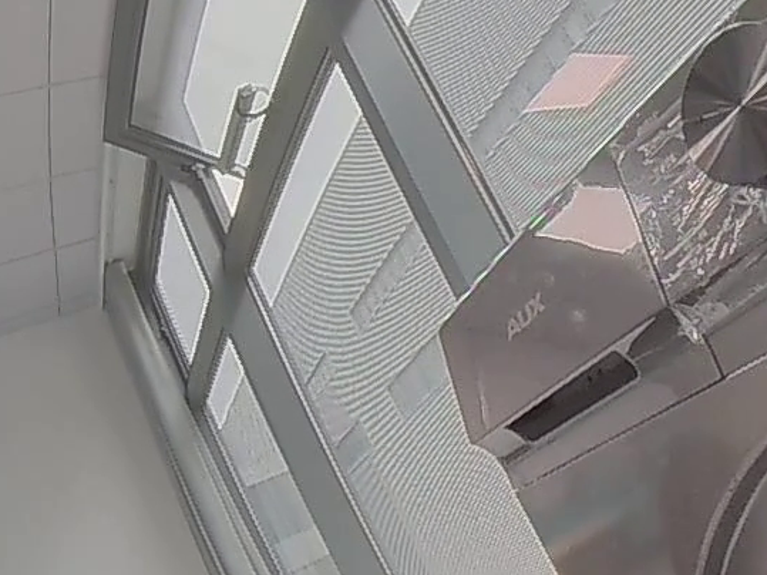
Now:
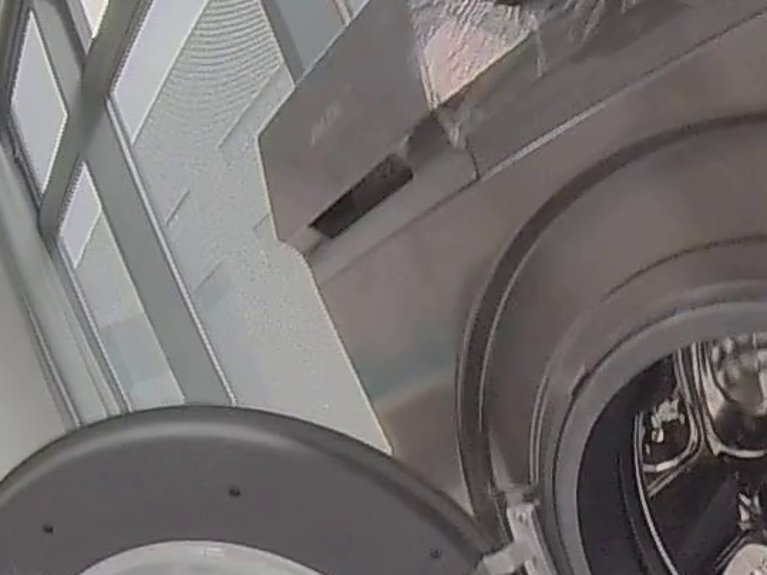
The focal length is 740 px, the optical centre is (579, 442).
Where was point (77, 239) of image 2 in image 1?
[222, 406]
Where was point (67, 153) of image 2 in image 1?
[212, 326]
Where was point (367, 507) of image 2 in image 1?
out of view
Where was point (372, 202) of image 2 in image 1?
[586, 402]
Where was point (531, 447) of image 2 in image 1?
out of view
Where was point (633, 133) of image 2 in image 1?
out of view
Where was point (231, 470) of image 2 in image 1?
out of view
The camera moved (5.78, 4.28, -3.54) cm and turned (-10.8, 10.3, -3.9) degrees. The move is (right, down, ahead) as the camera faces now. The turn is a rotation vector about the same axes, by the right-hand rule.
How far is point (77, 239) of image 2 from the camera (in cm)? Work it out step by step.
In image 1: (222, 406)
Lens distortion: too large to triangulate
Depth by eye ≈ 299.8 cm
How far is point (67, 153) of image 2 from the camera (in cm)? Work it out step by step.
In image 1: (212, 326)
Lens distortion: too large to triangulate
Depth by eye ≈ 263.6 cm
